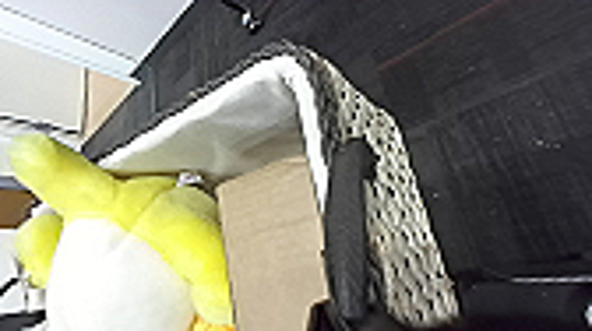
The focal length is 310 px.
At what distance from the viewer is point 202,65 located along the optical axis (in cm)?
174.9

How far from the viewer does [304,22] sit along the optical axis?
1258 millimetres

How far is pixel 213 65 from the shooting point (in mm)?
1679

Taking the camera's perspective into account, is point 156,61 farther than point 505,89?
Yes

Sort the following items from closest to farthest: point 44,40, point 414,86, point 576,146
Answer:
point 576,146 < point 414,86 < point 44,40

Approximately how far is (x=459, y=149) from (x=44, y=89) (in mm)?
3716

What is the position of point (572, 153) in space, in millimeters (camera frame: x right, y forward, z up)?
(611, 654, 32)

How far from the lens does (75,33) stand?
1835 mm

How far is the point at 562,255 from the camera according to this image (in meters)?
0.64

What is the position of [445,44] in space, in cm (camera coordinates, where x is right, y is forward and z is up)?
(44.9, 86.8, 35.3)

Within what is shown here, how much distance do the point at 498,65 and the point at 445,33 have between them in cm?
17.9

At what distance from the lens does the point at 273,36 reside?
137.3 cm

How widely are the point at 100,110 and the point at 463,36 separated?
3132 mm

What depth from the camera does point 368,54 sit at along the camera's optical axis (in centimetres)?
103.2

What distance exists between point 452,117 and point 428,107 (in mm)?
76

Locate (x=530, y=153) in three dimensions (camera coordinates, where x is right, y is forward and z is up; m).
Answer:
(0.558, 0.702, 0.035)

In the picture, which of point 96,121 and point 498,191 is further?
point 96,121

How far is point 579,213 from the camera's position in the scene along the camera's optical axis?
24.85 inches

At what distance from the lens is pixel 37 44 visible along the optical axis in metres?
1.83

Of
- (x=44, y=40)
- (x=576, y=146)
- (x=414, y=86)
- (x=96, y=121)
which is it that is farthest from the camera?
(x=96, y=121)

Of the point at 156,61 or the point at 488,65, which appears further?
the point at 156,61

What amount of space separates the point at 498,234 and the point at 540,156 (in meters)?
0.20

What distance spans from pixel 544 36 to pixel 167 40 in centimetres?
195.9
